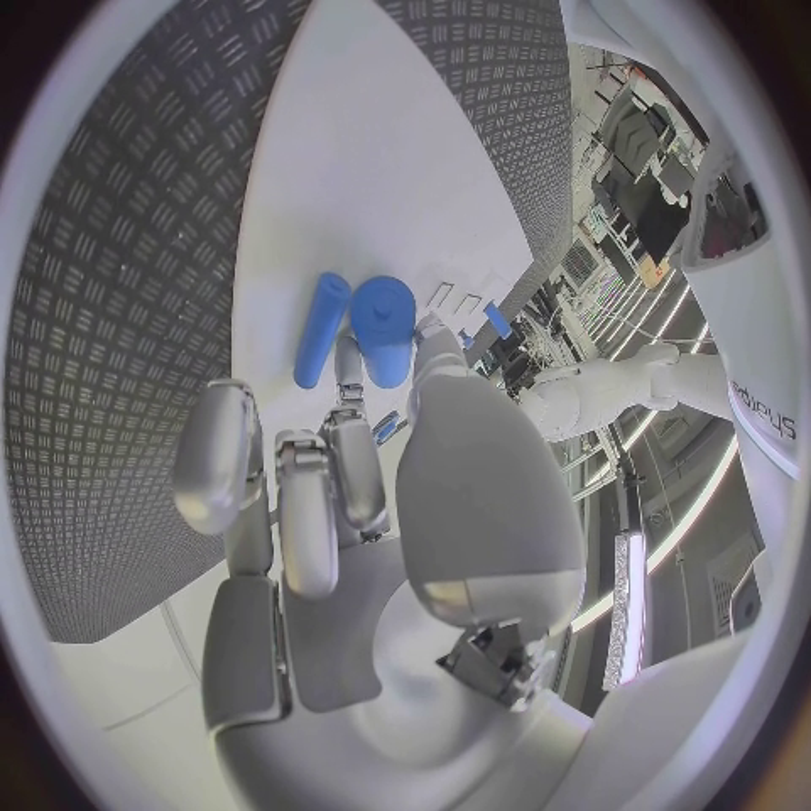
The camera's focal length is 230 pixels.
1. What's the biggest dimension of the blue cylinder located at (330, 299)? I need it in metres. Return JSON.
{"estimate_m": 0.053}
